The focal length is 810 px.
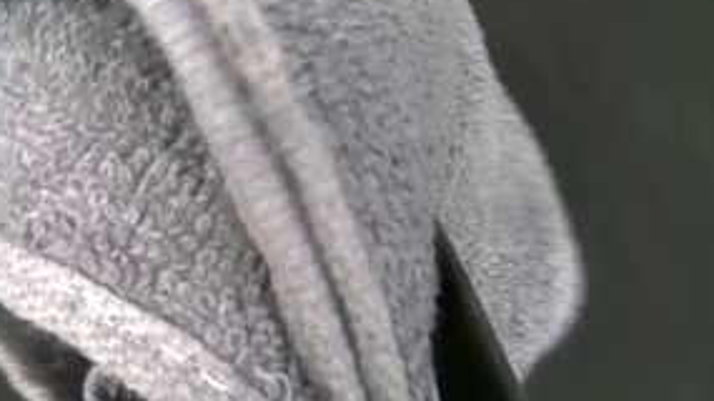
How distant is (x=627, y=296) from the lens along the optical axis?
1.127 feet

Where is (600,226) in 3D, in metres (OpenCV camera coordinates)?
(0.096, 0.012, 0.339)

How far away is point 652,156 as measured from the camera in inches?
13.49

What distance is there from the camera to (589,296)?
13.38 inches

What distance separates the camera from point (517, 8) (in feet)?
1.07

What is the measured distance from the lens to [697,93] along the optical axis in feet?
1.13

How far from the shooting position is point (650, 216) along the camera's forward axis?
0.34m

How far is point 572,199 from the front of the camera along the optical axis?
1.104 feet

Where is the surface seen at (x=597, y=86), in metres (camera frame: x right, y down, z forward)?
(0.092, -0.043, 0.336)

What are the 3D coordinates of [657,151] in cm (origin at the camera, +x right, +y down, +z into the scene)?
(11.8, -1.8, 34.3)

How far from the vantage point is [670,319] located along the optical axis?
0.35 meters

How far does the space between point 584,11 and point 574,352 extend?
134mm

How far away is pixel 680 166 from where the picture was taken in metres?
0.34
